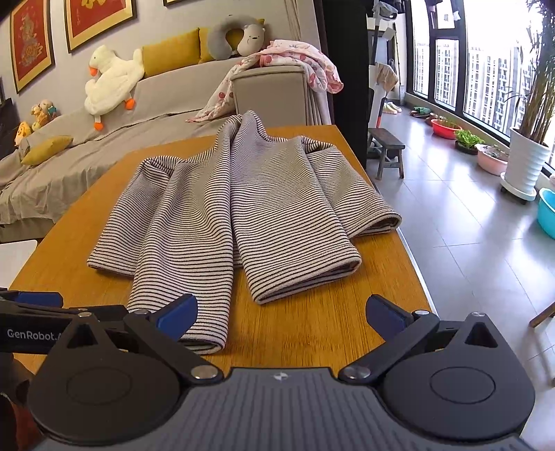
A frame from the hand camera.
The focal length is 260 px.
Out of the point at (450,185) and the point at (442,120), closest to the camera is the point at (450,185).
The point at (158,245) appears at a camera distance of 23 cm.
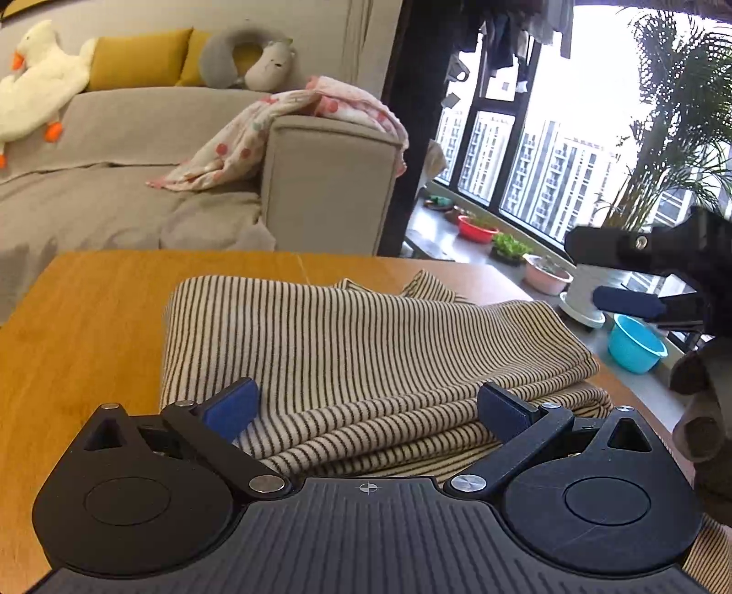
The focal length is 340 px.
Out of the point at (513,117) and the point at (470,330), closest to the camera is the point at (470,330).
The point at (510,228) appears at a camera distance of 250 cm.
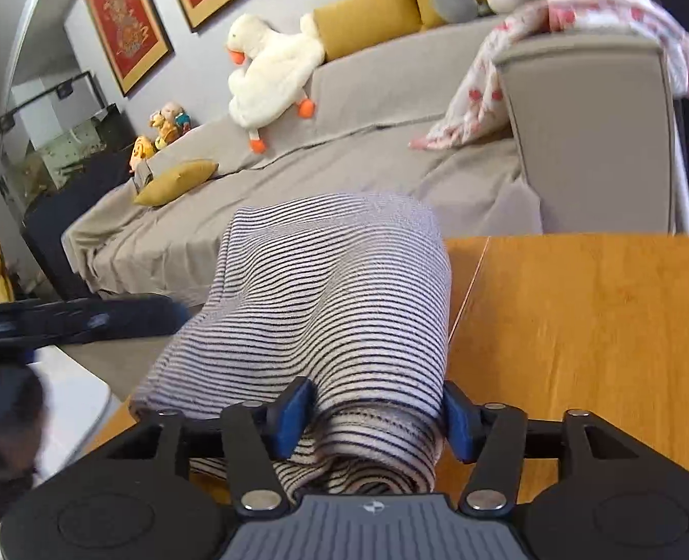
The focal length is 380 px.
Out of the point at (358,6) and the point at (341,441), closest to the camera is the point at (341,441).
The point at (578,107) appears at a camera distance of 38 cm.
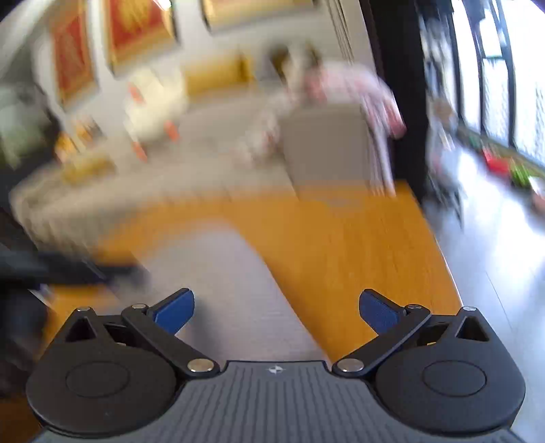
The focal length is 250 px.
Out of the point at (402,170) and the point at (268,212), closest to the camera is the point at (268,212).
The point at (157,45) appears at a camera distance of 124 cm.
